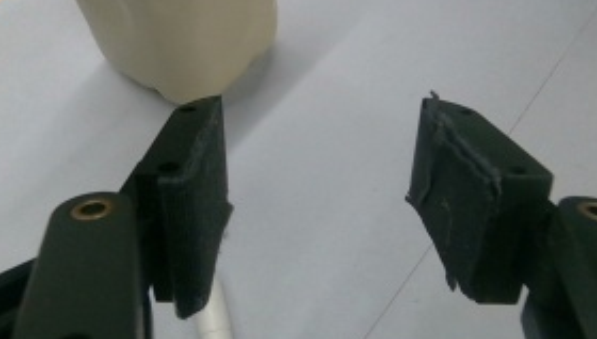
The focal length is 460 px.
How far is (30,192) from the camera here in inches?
8.65

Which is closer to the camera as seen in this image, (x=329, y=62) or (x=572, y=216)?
(x=572, y=216)

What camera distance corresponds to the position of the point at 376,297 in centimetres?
19.7

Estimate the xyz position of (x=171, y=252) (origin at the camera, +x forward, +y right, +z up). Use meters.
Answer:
(0.088, -0.024, -0.016)

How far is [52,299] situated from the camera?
6.0 centimetres

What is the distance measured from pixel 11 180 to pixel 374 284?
0.181m

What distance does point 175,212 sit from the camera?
8.4cm

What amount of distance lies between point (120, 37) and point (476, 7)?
217 millimetres

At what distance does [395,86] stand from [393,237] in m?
0.092

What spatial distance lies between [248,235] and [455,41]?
173 mm

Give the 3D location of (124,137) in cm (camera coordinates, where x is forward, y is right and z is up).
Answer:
(23.8, -9.0, 1.6)

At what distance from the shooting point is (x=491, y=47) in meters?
0.279

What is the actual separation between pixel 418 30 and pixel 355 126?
0.086 m

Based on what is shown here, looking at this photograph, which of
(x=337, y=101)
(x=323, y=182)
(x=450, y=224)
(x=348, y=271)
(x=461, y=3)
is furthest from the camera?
(x=461, y=3)

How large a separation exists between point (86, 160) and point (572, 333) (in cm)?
21.9

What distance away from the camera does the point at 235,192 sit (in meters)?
0.222

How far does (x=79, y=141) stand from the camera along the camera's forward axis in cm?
23.6

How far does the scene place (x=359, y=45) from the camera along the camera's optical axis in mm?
277

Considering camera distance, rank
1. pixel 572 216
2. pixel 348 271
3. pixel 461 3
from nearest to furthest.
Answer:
pixel 572 216 → pixel 348 271 → pixel 461 3

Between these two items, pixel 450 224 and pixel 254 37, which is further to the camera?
pixel 254 37

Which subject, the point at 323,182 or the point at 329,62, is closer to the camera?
the point at 323,182

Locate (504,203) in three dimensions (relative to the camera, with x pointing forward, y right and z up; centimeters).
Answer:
(8.4, 3.7, -0.6)

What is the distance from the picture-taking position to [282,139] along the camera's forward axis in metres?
0.240
